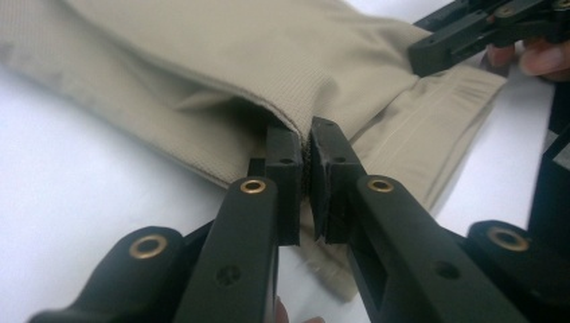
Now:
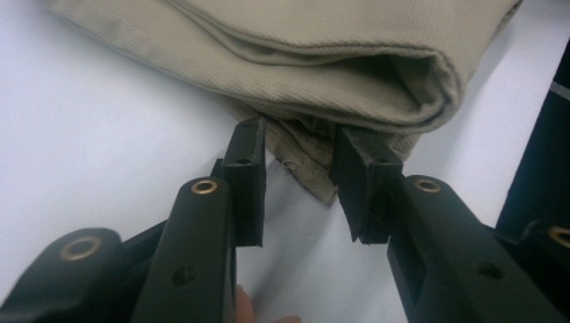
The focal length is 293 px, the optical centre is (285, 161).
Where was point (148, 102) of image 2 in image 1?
[168, 202]
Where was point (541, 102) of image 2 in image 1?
[529, 182]
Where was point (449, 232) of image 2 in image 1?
on the gripper
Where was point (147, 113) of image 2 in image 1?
[167, 214]
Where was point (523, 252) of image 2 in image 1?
on the gripper
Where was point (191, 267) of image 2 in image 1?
on the gripper
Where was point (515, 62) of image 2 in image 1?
[502, 142]
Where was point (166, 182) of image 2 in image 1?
hidden
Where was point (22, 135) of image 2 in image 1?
[43, 245]
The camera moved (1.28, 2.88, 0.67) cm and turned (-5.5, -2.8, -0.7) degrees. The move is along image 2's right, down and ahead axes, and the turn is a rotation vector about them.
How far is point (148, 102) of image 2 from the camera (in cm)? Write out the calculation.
Match in image 1: (168, 202)
Lens distortion: small
Corrected for the turn = (168, 202) rotated by (5.5, 2.8, 0.7) degrees = (185, 172)
Disparity in y = 172 - 102 = 70 px
Pixels from centre = 172 - 161 = 11 px
Depth = (focal length * move down - pixels from centre * move ahead) / disparity = (293 * 2.88 - 11 * 0.67) / 70 = (843.84 - 7.37) / 70 = 836.47 / 70 = 11.9 cm
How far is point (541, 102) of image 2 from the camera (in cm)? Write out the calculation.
Match in image 1: (529, 182)
Lens distortion: small
Corrected for the turn = (529, 182) rotated by (5.5, 2.8, 0.7) degrees = (553, 157)
Disparity in y = 157 - 102 = 55 px
Pixels from centre = 157 - 161 = -4 px
Depth = (focal length * move down - pixels from centre * move ahead) / disparity = (293 * 2.88 - (-4) * 0.67) / 55 = (843.84 - (-2.68)) / 55 = 846.52 / 55 = 15.4 cm
